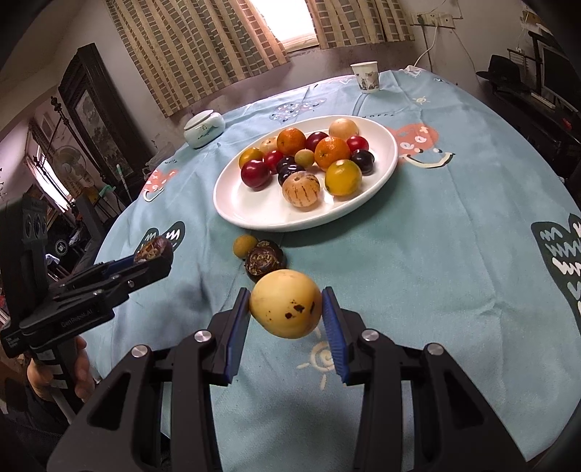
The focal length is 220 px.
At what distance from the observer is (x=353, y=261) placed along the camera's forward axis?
0.636 ft

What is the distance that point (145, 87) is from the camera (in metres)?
1.058

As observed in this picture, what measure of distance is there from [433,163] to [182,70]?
1.404 m

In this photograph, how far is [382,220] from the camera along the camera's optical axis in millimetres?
210

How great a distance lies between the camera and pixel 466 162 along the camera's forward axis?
205 millimetres

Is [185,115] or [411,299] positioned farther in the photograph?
[185,115]

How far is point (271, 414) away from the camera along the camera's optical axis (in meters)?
0.126

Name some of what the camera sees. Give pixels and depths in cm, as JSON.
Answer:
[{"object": "pale yellow fruit", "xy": [285, 303], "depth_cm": 9.9}]

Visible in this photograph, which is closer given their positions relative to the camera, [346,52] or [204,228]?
[204,228]

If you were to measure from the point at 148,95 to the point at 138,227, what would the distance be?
137.5cm

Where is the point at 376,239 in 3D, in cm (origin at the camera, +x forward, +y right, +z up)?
(19.9, 8.3, -0.2)

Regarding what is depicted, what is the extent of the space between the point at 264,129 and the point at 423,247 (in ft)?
1.514

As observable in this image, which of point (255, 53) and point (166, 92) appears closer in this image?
point (255, 53)

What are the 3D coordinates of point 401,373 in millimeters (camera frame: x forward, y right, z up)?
(61, 41, -48)

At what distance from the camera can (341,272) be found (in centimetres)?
19.2

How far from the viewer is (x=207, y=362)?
0.214 ft

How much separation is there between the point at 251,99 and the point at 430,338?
1.385m

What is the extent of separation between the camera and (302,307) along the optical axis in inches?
3.92
